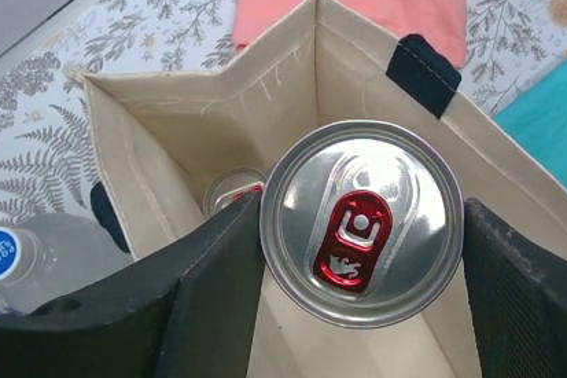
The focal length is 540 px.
width of the silver-topped can located at (363, 212) in scene: 4.9cm
